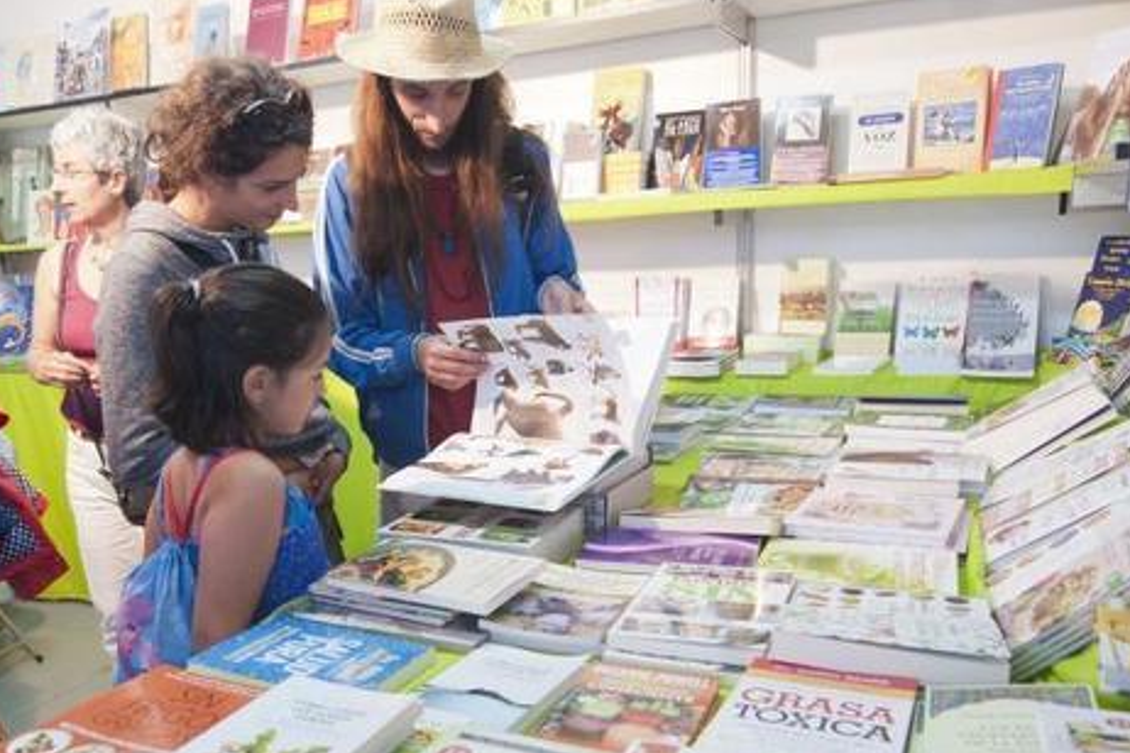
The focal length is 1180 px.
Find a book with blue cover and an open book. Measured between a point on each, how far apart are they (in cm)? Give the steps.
Book with blue cover: pixel (314, 653), depth ≈ 108.2 cm
Open book: pixel (546, 409), depth ≈ 154.6 cm
Gap across the image ≈ 36.0 cm
Depth gap = 154.6 − 108.2 = 46.4 cm
Straight-line distance = √(gap across the image² + depth gap²) = √(36.0² + 46.4²) = 58.7 cm
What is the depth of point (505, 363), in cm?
158.7
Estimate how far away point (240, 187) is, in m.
1.526
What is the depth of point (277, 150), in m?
1.509
